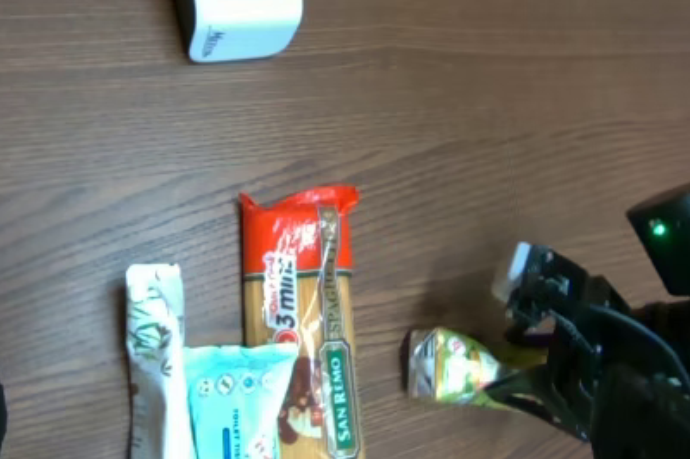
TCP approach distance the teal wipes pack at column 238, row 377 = 0.214 meters
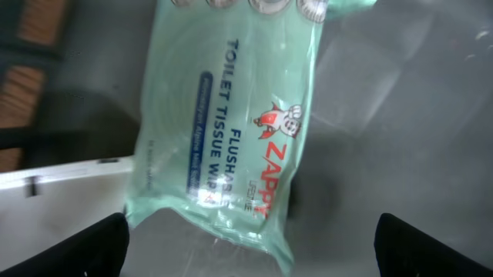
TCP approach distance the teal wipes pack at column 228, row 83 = 0.012 meters
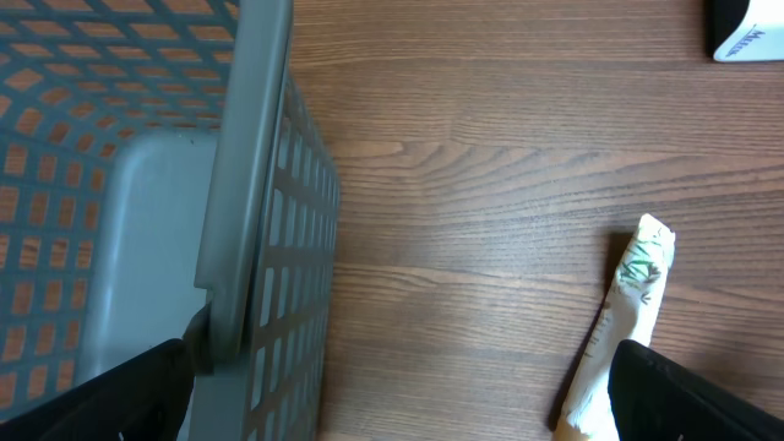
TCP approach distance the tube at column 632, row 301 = 0.192 meters
